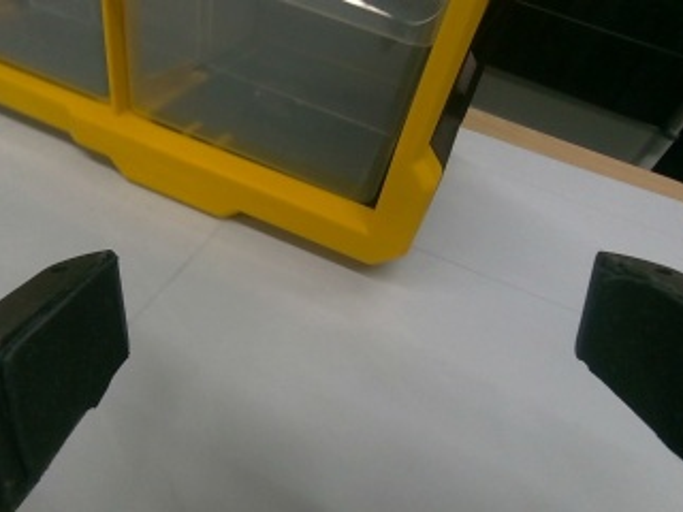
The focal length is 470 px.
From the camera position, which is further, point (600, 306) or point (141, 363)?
point (141, 363)

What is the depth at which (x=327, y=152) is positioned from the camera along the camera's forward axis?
0.18 m

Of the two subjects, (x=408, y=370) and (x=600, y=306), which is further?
(x=408, y=370)

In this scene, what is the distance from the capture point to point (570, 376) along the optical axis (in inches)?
7.06

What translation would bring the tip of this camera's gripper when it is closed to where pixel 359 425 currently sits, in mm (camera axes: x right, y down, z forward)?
(4, 46, 32)

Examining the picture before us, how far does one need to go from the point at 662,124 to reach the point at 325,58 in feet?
4.66

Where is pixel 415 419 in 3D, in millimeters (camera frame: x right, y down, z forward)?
(23, 53, 151)

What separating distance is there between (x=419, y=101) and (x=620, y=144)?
1.43 m

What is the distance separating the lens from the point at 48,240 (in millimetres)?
168

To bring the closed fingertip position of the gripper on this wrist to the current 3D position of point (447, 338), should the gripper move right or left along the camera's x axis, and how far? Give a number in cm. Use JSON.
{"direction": "right", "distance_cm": 3.8}

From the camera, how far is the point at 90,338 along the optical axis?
0.241 feet

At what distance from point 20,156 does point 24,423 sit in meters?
0.19

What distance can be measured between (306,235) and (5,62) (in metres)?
0.16

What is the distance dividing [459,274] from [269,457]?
0.382ft

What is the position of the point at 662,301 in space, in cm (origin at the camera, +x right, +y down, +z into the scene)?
(5.2, 0.7, 7.8)

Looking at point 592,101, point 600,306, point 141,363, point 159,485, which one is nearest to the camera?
point 600,306

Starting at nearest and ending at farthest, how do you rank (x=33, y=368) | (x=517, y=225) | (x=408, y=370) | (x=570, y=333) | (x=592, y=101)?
(x=33, y=368), (x=408, y=370), (x=570, y=333), (x=517, y=225), (x=592, y=101)

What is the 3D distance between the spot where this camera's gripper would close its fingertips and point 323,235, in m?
0.07

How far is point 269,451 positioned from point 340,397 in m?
0.03

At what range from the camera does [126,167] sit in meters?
0.20

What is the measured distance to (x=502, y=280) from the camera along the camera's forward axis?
0.21m

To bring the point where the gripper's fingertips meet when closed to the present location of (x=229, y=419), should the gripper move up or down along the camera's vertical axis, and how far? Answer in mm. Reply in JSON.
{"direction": "down", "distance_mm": 42}

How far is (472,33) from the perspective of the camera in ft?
0.42

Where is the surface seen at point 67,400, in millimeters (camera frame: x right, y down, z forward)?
(-42, 22, 68)

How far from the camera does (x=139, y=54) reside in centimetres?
17.6

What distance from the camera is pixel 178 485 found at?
120 mm

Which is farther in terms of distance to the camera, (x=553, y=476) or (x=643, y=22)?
(x=643, y=22)
